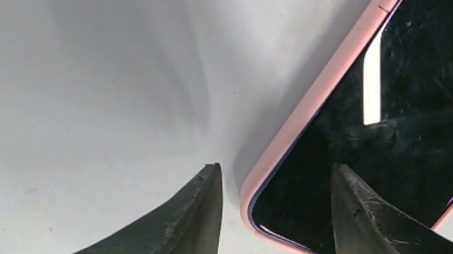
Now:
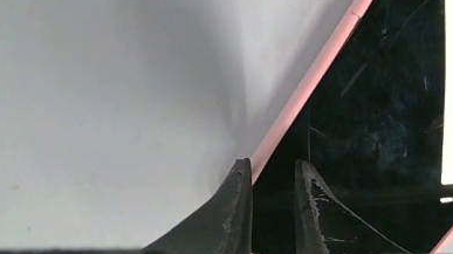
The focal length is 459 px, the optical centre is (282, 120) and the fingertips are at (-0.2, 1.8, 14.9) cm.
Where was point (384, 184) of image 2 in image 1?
[398, 166]
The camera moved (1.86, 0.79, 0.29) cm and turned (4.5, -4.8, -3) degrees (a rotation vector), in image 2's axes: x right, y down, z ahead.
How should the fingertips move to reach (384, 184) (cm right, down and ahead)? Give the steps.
Match in image 1: (398, 166)
Lens distortion: small
Without the rotation = (398, 166) rotated by (-4.5, 4.8, 3) degrees = (438, 212)
Disparity in x = 438 - 384 = 54 px
Pixels from centre = 438 - 282 = 156 px
Depth = (focal length * move right - pixels from centre * move ahead) / disparity = (459 * 1.86 - 156 * 0.29) / 54 = (853.74 - 45.24) / 54 = 808.5 / 54 = 15.0 cm
Right of the camera = (x - centre x) * depth / focal length = (384 - 282) * 15.0 / 459 = 3.3 cm
Down from the camera = (y - centre y) * depth / focal length = (184 - 120) * 15.0 / 459 = 2.1 cm
Offset = (right, down, depth) - fingertips = (3.3, 2.1, 15.0) - (-0.2, 1.8, 14.9) = (3.5, 0.3, 0.1) cm
Between the fingers? maybe
